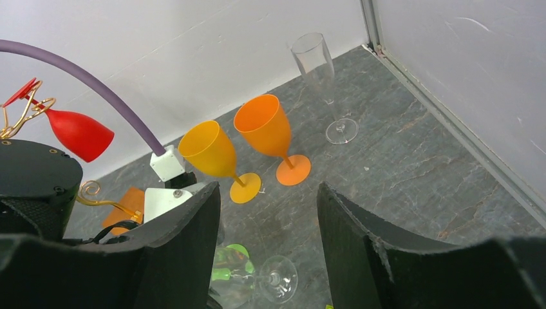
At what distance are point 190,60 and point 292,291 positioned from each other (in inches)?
23.61

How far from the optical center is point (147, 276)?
0.201 ft

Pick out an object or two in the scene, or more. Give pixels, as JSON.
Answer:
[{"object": "clear flute", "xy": [318, 64]}]

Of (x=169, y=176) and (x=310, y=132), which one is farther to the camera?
(x=310, y=132)

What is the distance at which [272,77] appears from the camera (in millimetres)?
791

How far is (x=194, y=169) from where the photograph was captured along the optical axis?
711 mm

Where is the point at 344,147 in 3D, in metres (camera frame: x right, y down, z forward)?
(0.142, -0.015, 0.541)

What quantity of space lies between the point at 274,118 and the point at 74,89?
0.620 meters

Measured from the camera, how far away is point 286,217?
19.69 inches

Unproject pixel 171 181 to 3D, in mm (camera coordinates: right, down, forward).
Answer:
(-71, 19, 198)

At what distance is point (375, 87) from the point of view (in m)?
0.606

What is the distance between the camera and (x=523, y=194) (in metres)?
0.363

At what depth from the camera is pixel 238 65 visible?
2.466 feet

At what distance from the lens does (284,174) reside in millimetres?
566

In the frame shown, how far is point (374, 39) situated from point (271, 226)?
22.13 inches

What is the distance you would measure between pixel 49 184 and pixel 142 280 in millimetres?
138

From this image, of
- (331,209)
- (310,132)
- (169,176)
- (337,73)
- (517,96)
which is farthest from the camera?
(337,73)

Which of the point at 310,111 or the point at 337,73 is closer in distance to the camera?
the point at 310,111
